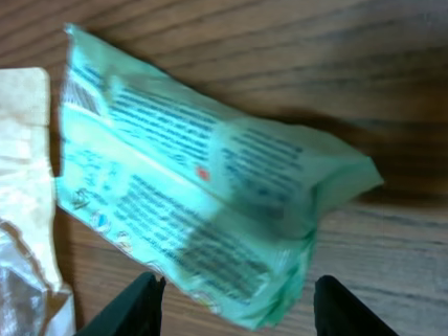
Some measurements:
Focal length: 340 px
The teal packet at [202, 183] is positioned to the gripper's left.
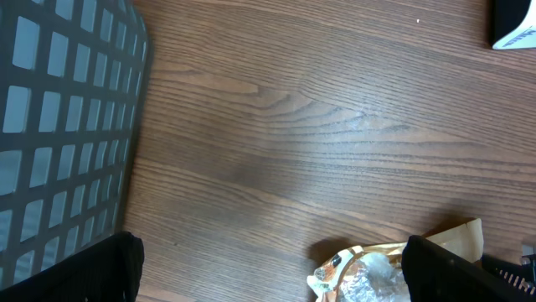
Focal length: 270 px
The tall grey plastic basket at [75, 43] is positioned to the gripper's left.
